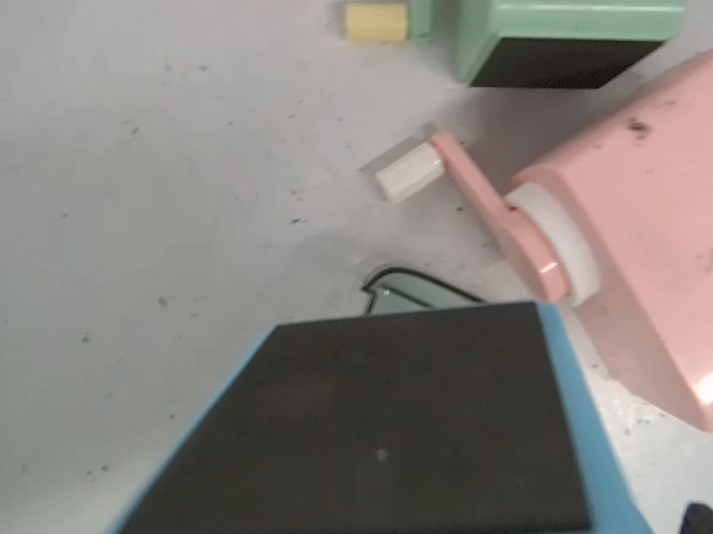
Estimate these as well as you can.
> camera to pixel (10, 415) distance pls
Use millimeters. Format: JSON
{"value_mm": 184}
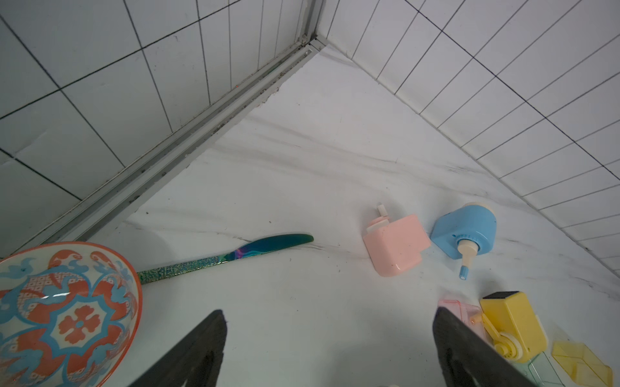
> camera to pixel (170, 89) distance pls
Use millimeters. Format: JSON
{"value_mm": 279}
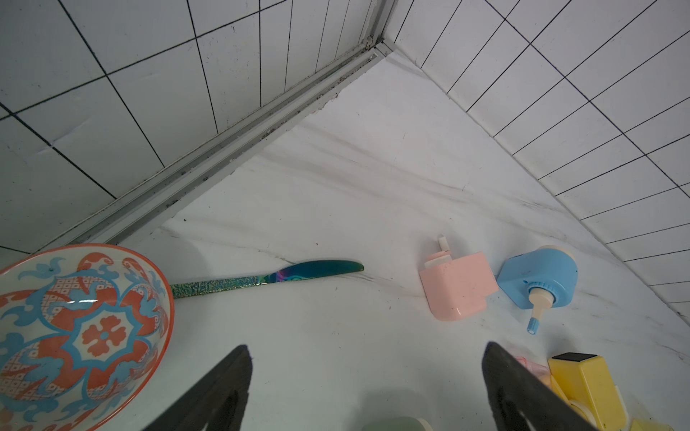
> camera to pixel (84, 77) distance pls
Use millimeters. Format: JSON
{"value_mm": 174}
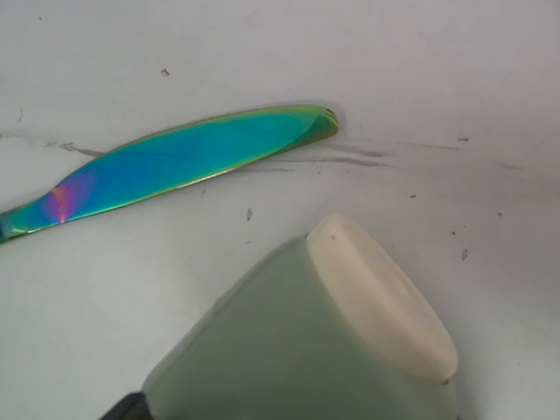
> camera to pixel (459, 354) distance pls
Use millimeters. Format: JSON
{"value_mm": 141}
